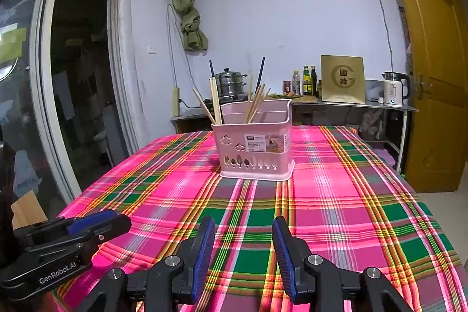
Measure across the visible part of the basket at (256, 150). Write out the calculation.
Actual size ≈ 14.1 cm
Opposite edges: (216, 144), (290, 139)
Size in pixels = sqrt((290 - 216)^2 + (144 - 139)^2) = 74 px
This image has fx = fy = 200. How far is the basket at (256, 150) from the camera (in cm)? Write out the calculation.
Depth = focal length * actual size / size in pixels = 200 * 14.1 / 74 = 38.1 cm
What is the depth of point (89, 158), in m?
2.439
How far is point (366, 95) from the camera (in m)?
1.199
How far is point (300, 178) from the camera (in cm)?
36.2
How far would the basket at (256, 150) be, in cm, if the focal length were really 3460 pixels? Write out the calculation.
Depth = focal length * actual size / size in pixels = 3460 * 14.1 / 74 = 659.3 cm
